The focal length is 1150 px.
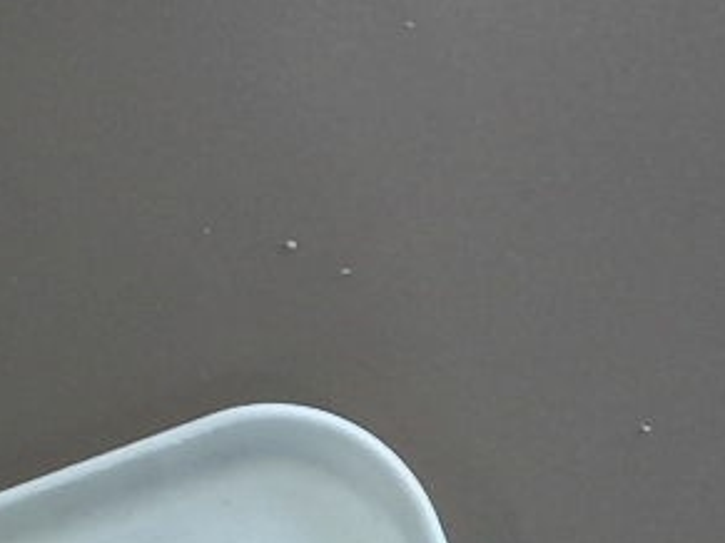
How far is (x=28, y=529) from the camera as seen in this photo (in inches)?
9.23

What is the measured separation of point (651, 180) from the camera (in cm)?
25.3

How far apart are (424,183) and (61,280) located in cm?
8.1

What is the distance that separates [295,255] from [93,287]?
4.4cm

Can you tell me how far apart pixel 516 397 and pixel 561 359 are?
0.01 metres

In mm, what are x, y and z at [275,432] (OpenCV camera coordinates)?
(-18, 33, 236)

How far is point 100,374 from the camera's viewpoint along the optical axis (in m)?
0.24

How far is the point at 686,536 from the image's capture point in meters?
0.24

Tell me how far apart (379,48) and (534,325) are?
0.223 feet

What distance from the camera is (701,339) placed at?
249 millimetres

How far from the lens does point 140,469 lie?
9.25 inches

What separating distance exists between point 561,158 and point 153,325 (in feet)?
0.31

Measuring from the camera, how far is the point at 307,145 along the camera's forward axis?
9.85 inches

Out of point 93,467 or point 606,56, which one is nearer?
point 93,467

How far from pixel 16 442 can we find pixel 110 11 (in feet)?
0.32

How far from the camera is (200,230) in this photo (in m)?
0.25

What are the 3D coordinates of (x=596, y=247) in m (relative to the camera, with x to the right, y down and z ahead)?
(0.049, -0.005, 0.250)

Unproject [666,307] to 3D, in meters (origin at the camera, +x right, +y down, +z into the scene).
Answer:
(0.063, 0.008, 0.249)

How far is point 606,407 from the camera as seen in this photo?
0.807ft
